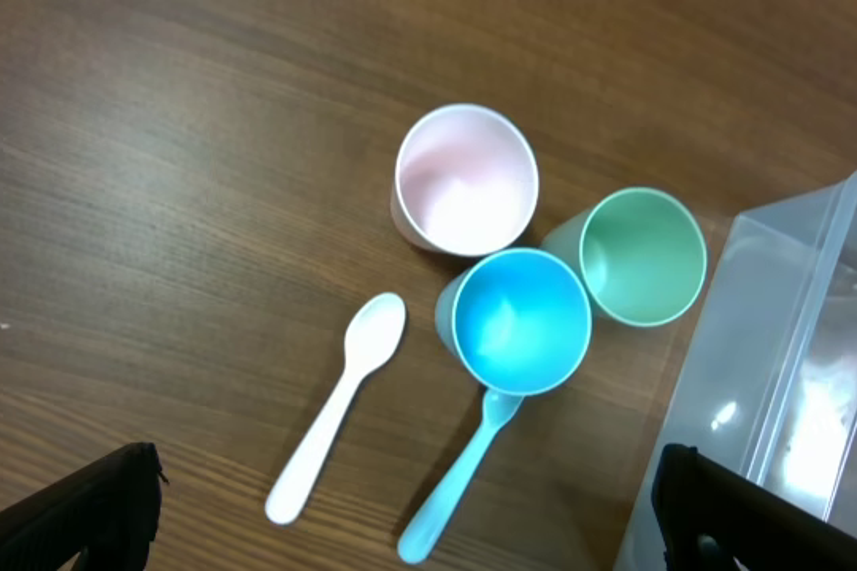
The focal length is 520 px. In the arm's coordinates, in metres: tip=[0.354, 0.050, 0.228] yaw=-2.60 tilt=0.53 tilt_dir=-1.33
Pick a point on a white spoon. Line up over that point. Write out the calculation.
White spoon: pixel (372, 332)
Where the gripper would land: (345, 357)
Gap right in the picture ≈ 0.016 m
Gap up in the picture ≈ 0.016 m
Picture right, in the arm's axes = (cos(yaw), sin(yaw)) = (cos(-2.60), sin(-2.60)) = (-0.857, -0.516)
Picture up, in the arm's axes = (-sin(yaw), cos(yaw)) = (0.516, -0.857)
Move = gap right × picture right + gap up × picture up = 0.016 × (-0.857, -0.516) + 0.016 × (0.516, -0.857) = (-0.005, -0.022) m
New position = tip + move = (0.354, 0.050) + (-0.005, -0.022) = (0.349, 0.028) m
Distance to move = √((-0.005)² + (-0.022)²) = 0.023 m
Already lined up (within 0.02 m)? 0.023 ≥ 0.02, so no
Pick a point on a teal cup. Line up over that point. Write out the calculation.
Teal cup: pixel (629, 245)
Where the gripper would land: (345, 357)
Gap right in the picture ≈ 0.184 m
Gap up in the picture ≈ 0.075 m
Picture right, in the arm's axes = (cos(yaw), sin(yaw)) = (cos(-2.60), sin(-2.60)) = (-0.857, -0.516)
Picture up, in the arm's axes = (-sin(yaw), cos(yaw)) = (0.516, -0.857)
Move = gap right × picture right + gap up × picture up = 0.184 × (-0.857, -0.516) + 0.075 × (0.516, -0.857) = (-0.119, -0.159) m
New position = tip + move = (0.354, 0.050) + (-0.119, -0.159) = (0.235, -0.109) m
Distance to move = √((-0.119)² + (-0.159)²) = 0.199 m
Already lined up (within 0.02 m)? 0.199 ≥ 0.02, so no
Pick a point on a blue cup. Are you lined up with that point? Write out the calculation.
Blue cup: pixel (513, 316)
Where the gripper would land: (345, 357)
Gap right in the picture ≈ 0.109 m
Gap up in the picture ≈ 0.026 m
Picture right, in the arm's axes = (cos(yaw), sin(yaw)) = (cos(-2.60), sin(-2.60)) = (-0.857, -0.516)
Picture up, in the arm's axes = (-sin(yaw), cos(yaw)) = (0.516, -0.857)
Move = gap right × picture right + gap up × picture up = 0.109 × (-0.857, -0.516) + 0.026 × (0.516, -0.857) = (-0.080, -0.079) m
New position = tip + move = (0.354, 0.050) + (-0.080, -0.079) = (0.274, -0.029) m
Distance to move = √((-0.080)² + (-0.079)²) = 0.112 m
Lined up (within 0.02 m)? 0.112 ≥ 0.02, so no
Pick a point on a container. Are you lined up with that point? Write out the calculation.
Container: pixel (827, 417)
Where the gripper would land: (345, 357)
Gap right in the picture ≈ 0.372 m
Gap up in the picture ≈ -0.050 m
Picture right, in the arm's axes = (cos(yaw), sin(yaw)) = (cos(-2.60), sin(-2.60)) = (-0.857, -0.516)
Picture up, in the arm's axes = (-sin(yaw), cos(yaw)) = (0.516, -0.857)
Move = gap right × picture right + gap up × picture up = 0.372 × (-0.857, -0.516) + (-0.050) × (0.516, -0.857) = (-0.345, -0.149) m
New position = tip + move = (0.354, 0.050) + (-0.345, -0.149) = (0.009, -0.099) m
Distance to move = √((-0.345)² + (-0.149)²) = 0.376 m
Lined up (within 0.02 m)? 0.376 ≥ 0.02, so no
